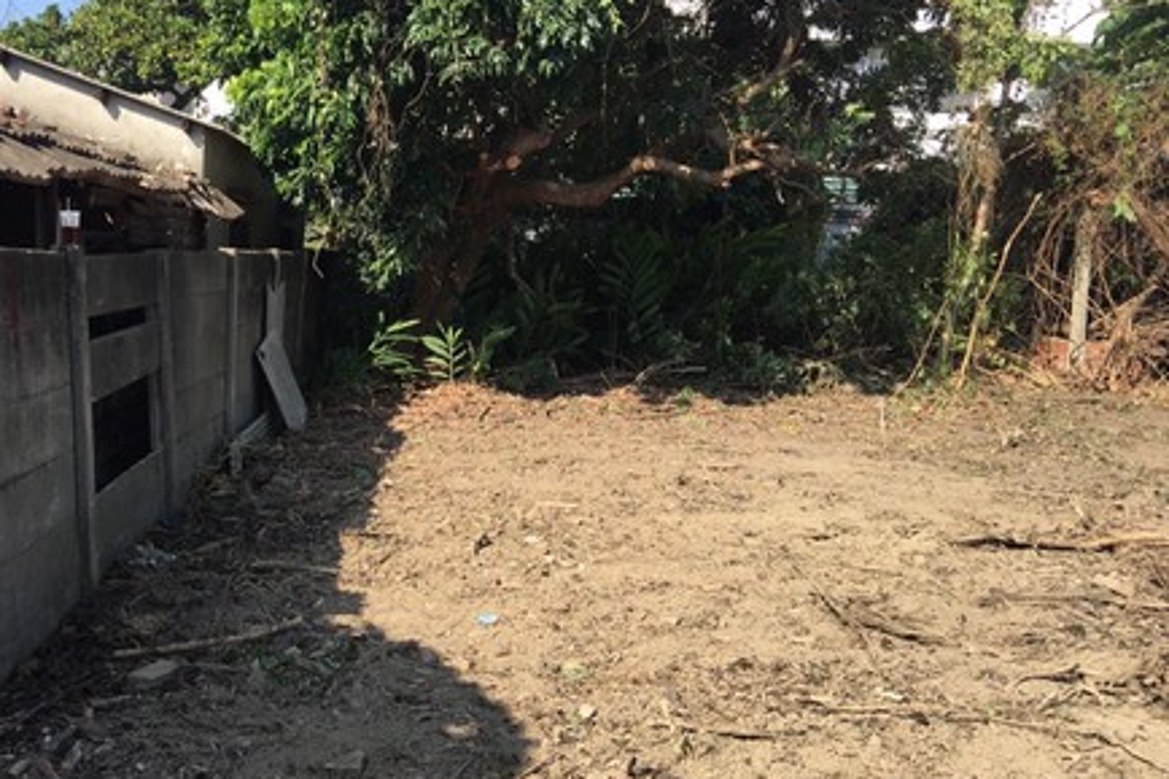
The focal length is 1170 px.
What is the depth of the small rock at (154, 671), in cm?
423.8
